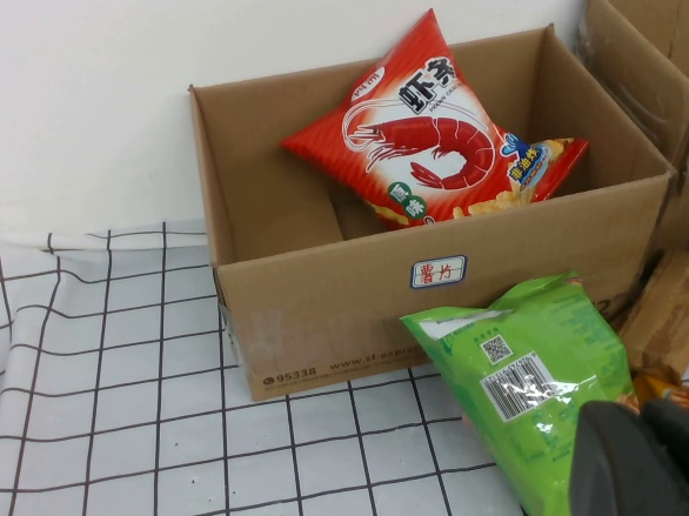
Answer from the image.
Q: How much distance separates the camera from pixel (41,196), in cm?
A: Close to 63.4 centimetres.
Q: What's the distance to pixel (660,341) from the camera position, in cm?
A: Roughly 50.3 centimetres.
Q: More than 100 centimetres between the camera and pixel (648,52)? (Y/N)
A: N.
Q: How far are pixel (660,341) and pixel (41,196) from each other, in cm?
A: Just about 51.9 centimetres.
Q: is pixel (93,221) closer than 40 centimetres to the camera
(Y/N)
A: N.
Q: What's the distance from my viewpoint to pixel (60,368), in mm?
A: Somewhere near 576 millimetres.
